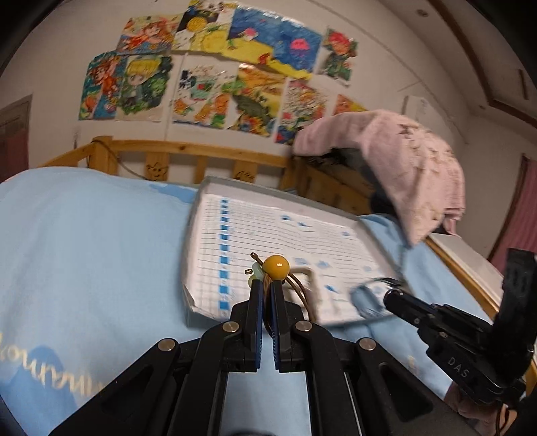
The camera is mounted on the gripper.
What width must the gripper clear to close on the yellow bead at (277,265)? (Unit: cm) ~1.8 cm
Estimate the camera's range to the light blue cloth at (90,244). (Unit: cm) ~15.8 cm
Order the yellow bead at (277,265) and the pink floral cloth at (415,165) by distance to the camera: which is closest? the yellow bead
